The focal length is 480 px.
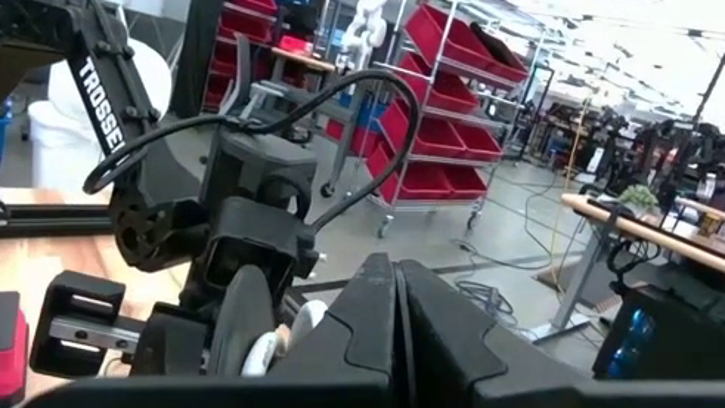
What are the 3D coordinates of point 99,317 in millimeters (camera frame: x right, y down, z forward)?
(-139, 60, 248)

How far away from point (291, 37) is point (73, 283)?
4.296 m

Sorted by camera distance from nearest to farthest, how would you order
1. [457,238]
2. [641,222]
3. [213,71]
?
[641,222] < [457,238] < [213,71]

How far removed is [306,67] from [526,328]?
2.759 m

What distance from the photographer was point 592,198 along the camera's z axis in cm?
227.3

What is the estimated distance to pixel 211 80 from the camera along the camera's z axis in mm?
4452

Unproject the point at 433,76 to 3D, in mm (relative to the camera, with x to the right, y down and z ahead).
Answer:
(448, -814, 3033)

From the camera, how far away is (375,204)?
12.494 ft

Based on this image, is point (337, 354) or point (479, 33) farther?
point (479, 33)

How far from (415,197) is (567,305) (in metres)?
1.228

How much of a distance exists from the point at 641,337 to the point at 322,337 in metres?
2.512

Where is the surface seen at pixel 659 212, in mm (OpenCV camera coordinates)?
(1340, 36, 2176)

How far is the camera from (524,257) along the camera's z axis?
3634mm

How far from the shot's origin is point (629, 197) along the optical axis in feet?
7.256

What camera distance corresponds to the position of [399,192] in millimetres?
3294

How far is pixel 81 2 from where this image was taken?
15.94 inches

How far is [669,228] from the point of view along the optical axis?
2.115 meters

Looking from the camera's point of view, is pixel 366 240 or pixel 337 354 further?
pixel 366 240

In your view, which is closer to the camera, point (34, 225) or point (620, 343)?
point (34, 225)

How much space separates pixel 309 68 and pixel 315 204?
1309 millimetres

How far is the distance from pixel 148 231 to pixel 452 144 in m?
3.275

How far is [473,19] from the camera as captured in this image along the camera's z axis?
3.532m

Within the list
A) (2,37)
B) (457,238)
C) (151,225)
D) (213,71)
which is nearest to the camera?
(151,225)
